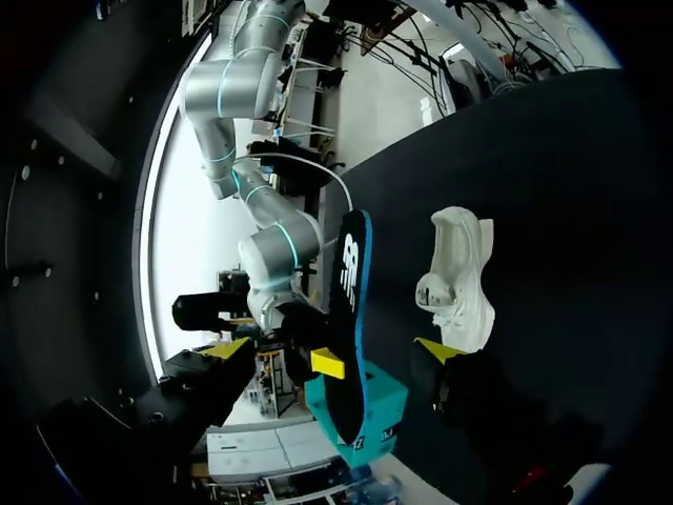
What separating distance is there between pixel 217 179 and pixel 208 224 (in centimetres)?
266.9

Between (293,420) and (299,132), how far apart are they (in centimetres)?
448.9

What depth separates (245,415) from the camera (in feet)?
8.77

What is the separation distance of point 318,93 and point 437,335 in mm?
4419

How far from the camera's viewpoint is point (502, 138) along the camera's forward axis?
11.19 inches

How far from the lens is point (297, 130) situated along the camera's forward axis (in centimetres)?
298.0

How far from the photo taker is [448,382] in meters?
0.06

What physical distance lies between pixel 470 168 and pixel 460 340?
0.33 m

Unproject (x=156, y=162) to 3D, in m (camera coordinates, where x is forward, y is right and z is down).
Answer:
(2.075, -2.420, -1.291)

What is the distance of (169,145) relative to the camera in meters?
2.37

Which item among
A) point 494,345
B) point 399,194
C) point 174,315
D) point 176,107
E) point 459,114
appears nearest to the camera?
point 494,345

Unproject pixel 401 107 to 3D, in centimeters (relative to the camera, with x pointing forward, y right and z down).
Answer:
(160.4, 59.7, -134.8)

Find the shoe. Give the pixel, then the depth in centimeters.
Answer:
(457, 278), 29.7 centimeters

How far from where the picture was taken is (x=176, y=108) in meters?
2.09

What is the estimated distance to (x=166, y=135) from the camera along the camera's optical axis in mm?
2125

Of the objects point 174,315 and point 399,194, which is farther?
point 174,315

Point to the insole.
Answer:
(348, 285)

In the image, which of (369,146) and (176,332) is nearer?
(369,146)

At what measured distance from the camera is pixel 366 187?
0.72 m
